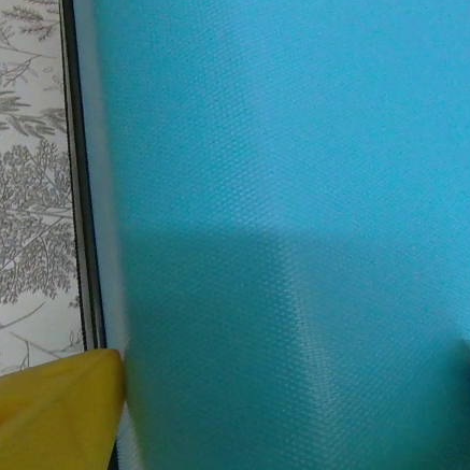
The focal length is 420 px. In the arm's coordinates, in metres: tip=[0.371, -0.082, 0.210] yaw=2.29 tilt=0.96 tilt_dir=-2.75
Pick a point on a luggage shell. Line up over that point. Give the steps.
Luggage shell: at (356, 147)
Spot straight below the gripper: (303, 365)
Gap right in the image ≈ 0.009 m
Gap up in the image ≈ 0.052 m
Image right, in the arm's axes = (cos(yaw), sin(yaw)) = (cos(2.29), sin(2.29)) = (-0.659, 0.752)
Image up, in the arm's axes = (-sin(yaw), cos(yaw)) = (-0.752, -0.659)
Move = gap right · image right + gap up · image up = 0.009 · (-0.659, 0.752) + 0.052 · (-0.752, -0.659) = (-0.045, -0.028) m
Goal = tip + move = (0.371, -0.082) + (-0.045, -0.028) = (0.326, -0.110) m
Length of the move = √((-0.045)² + (-0.028)²) = 0.053 m
Already lined up (within 0.02 m)? 0.053 ≥ 0.02, so no
